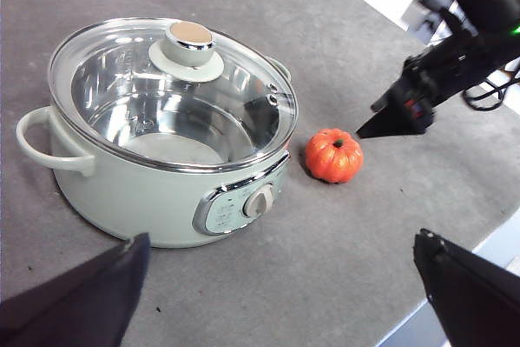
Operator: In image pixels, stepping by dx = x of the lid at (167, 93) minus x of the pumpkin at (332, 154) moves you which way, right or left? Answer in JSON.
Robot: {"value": "left"}
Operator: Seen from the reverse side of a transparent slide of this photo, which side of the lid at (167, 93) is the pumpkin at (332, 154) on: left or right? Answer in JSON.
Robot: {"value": "left"}
